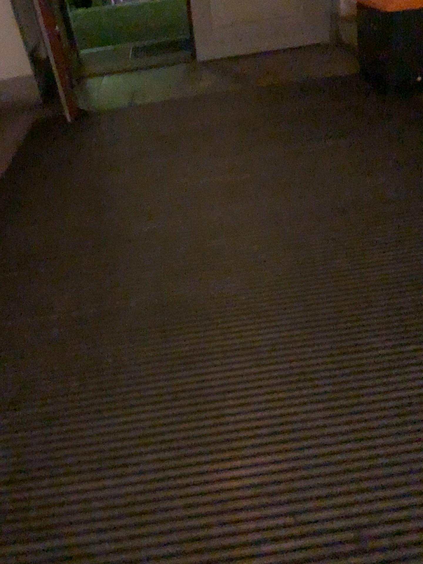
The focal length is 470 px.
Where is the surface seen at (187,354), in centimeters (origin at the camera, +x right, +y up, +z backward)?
(-9, -31, -185)

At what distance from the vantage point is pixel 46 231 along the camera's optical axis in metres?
2.76

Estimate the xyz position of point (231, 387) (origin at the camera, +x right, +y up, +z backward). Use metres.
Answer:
(0.07, -0.40, -1.69)

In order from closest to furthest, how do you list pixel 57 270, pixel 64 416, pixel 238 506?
1. pixel 238 506
2. pixel 64 416
3. pixel 57 270

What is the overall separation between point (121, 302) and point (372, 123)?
2.43m

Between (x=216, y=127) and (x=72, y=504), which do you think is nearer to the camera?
(x=72, y=504)

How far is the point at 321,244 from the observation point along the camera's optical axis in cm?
233

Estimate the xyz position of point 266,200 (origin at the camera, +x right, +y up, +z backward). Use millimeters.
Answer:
(326, 438, -2744)

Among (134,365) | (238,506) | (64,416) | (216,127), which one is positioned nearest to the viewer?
(238,506)

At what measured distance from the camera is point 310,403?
1.60 meters

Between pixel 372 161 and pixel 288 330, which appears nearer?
pixel 288 330

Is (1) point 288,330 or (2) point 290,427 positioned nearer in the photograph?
(2) point 290,427

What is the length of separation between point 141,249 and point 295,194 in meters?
0.97

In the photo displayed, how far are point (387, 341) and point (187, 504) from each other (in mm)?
934

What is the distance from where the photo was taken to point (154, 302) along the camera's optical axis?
2.13 meters

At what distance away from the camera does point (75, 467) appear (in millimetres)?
1512

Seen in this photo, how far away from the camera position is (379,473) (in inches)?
54.4

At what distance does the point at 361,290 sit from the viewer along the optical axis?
2018 millimetres

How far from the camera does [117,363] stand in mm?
1853

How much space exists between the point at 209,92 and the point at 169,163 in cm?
158

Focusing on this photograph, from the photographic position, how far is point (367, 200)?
2.62 m

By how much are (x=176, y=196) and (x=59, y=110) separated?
2.50 metres

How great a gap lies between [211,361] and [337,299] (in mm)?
606
